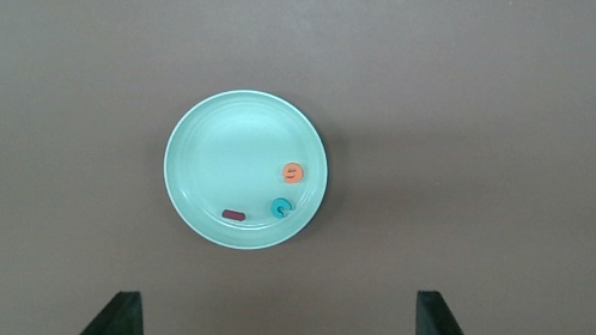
### Does reaching the green plate seen at (230, 147) mean moving the hand left or right?
left

### how far do the fingers have to go forward to get to the green plate seen at (230, 147)
Answer in mm. Digits only.
418

